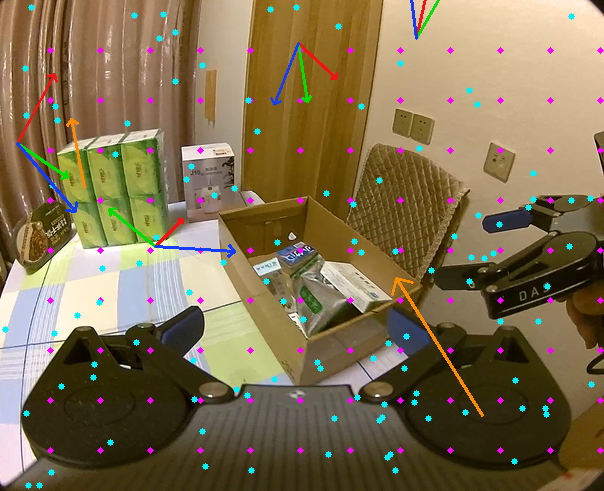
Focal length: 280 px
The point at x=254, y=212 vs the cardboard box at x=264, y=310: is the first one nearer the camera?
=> No
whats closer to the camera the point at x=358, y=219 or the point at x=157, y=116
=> The point at x=358, y=219
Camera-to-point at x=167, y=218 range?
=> About 0.658 m
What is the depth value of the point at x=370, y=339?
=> About 0.392 m
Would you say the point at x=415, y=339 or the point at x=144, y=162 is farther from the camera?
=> The point at x=144, y=162
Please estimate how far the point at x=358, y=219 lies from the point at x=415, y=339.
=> About 1.002 m
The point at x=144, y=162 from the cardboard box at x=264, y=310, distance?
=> About 0.412 m
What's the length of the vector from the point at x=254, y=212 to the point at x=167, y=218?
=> About 0.255 m
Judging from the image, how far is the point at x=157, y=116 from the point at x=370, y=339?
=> About 1.496 m
